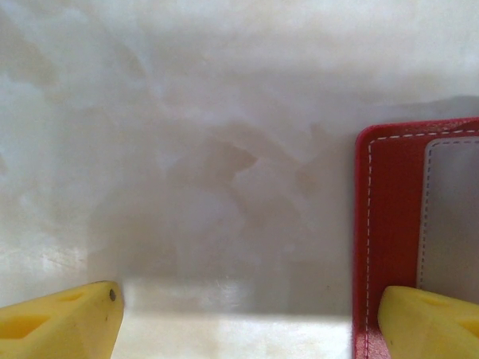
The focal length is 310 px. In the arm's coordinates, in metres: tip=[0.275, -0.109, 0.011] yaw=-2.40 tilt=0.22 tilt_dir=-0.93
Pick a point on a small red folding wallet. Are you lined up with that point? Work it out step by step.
Small red folding wallet: pixel (430, 178)
Where the gripper would land: (251, 296)
Error right in the picture ~ 0.048 m
Error up in the picture ~ 0.037 m
Picture right, in the arm's axes = (cos(yaw), sin(yaw)) = (cos(-2.40), sin(-2.40)) = (-0.737, -0.675)
Picture up, in the arm's axes = (-sin(yaw), cos(yaw)) = (0.675, -0.737)
Move = error right * picture right + error up * picture up = 0.048 * (-0.737, -0.675) + 0.037 * (0.675, -0.737) = (-0.010, -0.060) m
Goal = tip + move = (0.275, -0.109) + (-0.010, -0.060) = (0.265, -0.169) m
Length of the move = sqrt((-0.010)**2 + (-0.060)**2) = 0.061 m
Lined up (within 0.02 m)? 0.061 >= 0.02, so no
